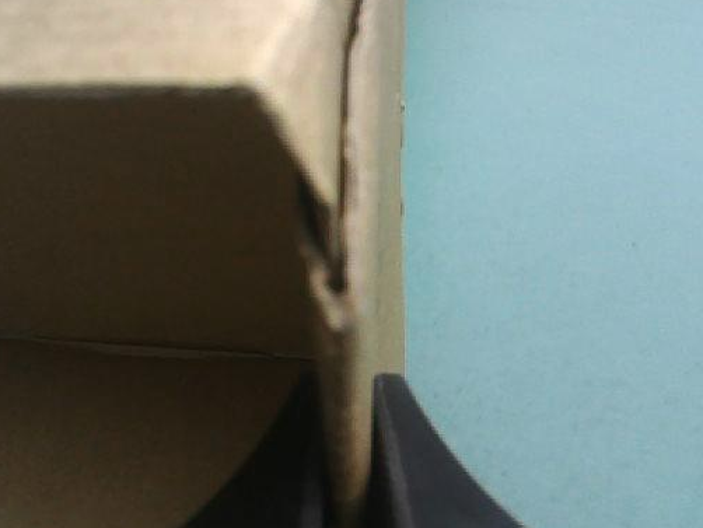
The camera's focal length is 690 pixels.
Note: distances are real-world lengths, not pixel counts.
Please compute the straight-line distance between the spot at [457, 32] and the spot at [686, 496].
about 26.3 cm
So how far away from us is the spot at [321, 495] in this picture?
about 8.3 cm
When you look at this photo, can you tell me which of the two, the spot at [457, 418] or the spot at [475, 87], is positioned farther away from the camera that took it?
the spot at [475, 87]
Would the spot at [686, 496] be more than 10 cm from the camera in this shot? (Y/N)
Y
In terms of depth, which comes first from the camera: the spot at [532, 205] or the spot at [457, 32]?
the spot at [532, 205]
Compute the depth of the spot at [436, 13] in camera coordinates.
about 40.0 cm
